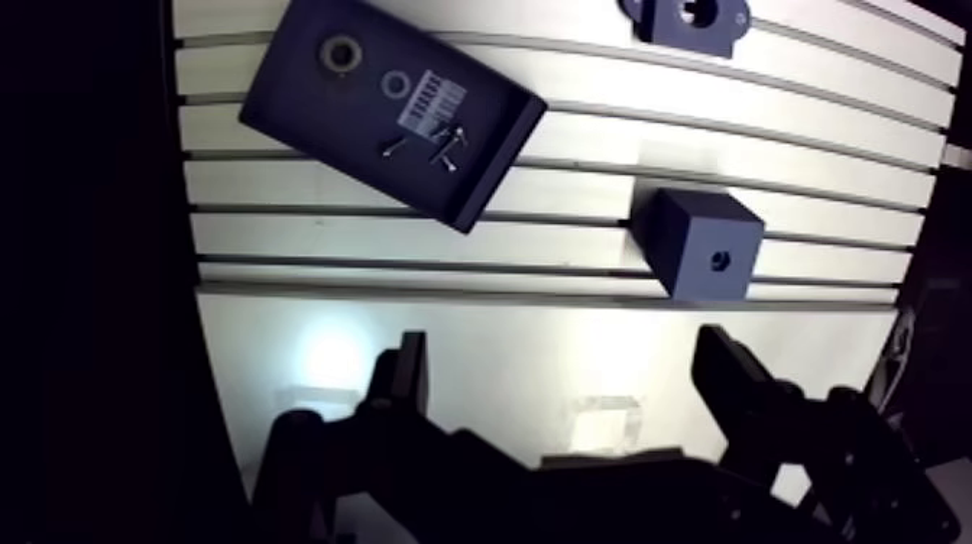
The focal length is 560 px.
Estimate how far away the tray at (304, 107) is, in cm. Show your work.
Actual size ≈ 12.8 cm
Opposite edges: (355, 179), (429, 34)
Apparent size = √((429 - 355)² + (179 - 34)²) = 163 px
Distance = focal length · actual size / apparent size = 560 · 12.8 / 163 = 44.0 cm
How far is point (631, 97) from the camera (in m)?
0.43
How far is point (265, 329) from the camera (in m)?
0.51
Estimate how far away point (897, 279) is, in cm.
52.7
